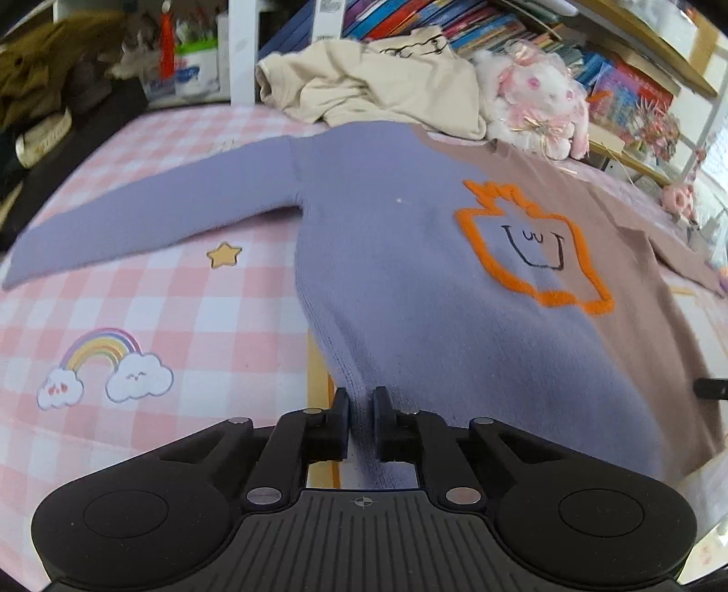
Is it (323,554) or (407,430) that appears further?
(407,430)

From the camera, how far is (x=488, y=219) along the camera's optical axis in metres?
0.268

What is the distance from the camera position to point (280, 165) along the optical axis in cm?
28.3

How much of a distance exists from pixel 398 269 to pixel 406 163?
0.152m

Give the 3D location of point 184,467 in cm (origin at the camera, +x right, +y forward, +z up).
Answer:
(-4.1, 6.4, -3.5)

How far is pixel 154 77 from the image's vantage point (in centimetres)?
43.1

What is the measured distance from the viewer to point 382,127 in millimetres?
348

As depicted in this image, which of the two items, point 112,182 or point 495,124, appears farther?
point 495,124

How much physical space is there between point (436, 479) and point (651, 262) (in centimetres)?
38.9

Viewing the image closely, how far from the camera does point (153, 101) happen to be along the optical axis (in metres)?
0.437

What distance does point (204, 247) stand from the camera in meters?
0.227

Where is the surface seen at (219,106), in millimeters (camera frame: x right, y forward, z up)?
(-225, 418, 320)

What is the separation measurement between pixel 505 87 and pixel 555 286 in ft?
1.108

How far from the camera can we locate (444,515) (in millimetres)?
54

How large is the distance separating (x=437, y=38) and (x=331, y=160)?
13.01 inches

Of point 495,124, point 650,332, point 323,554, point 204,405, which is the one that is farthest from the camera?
point 495,124

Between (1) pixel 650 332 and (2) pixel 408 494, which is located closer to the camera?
(2) pixel 408 494

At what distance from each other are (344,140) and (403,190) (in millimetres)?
105

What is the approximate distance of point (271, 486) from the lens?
6.4 centimetres

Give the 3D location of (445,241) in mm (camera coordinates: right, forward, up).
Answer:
(60, 245, 54)

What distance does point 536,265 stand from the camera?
248 millimetres

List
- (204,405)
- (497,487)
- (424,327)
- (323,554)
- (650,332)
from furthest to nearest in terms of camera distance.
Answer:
1. (650,332)
2. (424,327)
3. (204,405)
4. (497,487)
5. (323,554)

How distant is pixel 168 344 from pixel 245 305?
54 millimetres
